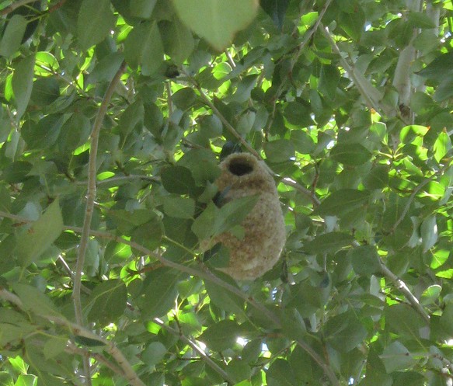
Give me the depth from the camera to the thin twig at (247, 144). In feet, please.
about 5.0 ft
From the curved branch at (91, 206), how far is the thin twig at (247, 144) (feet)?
about 1.4 ft
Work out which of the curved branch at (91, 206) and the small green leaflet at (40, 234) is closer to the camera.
the small green leaflet
